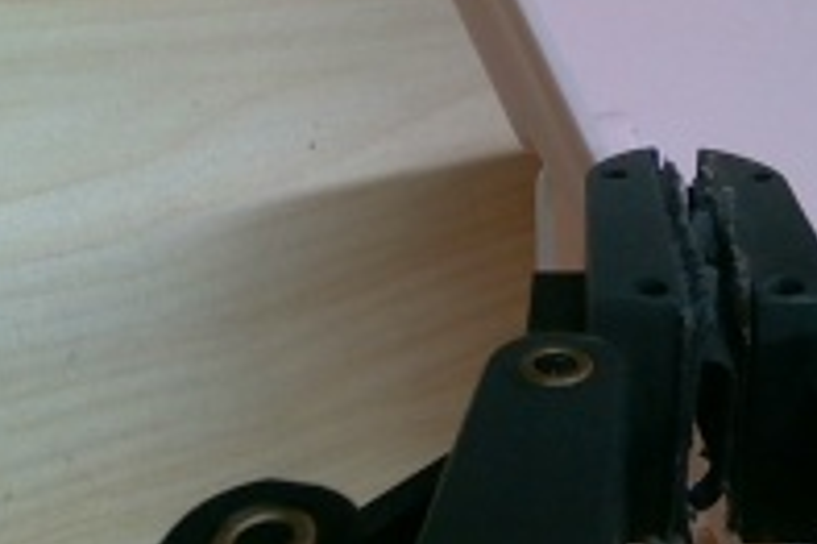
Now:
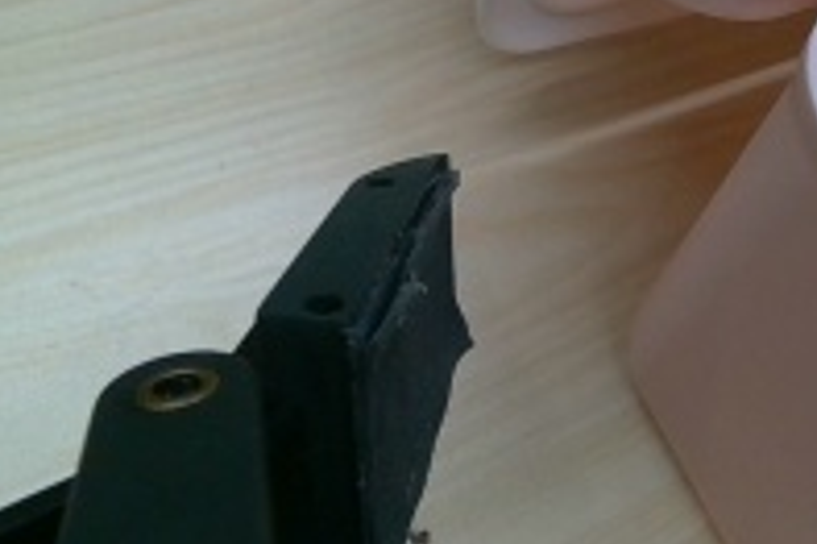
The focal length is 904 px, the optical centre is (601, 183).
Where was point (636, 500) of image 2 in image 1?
out of view
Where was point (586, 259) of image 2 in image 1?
out of view
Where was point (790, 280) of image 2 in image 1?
out of view
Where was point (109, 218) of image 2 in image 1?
out of view
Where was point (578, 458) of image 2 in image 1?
out of view
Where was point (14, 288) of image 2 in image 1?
out of view
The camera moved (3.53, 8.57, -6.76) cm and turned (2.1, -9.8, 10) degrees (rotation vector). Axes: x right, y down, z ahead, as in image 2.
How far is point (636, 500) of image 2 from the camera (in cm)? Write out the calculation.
In image 1: out of view, so can't triangulate
Depth ~ 22.9 cm
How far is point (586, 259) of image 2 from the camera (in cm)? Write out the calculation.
In image 1: out of view, so can't triangulate
Depth ~ 26.0 cm
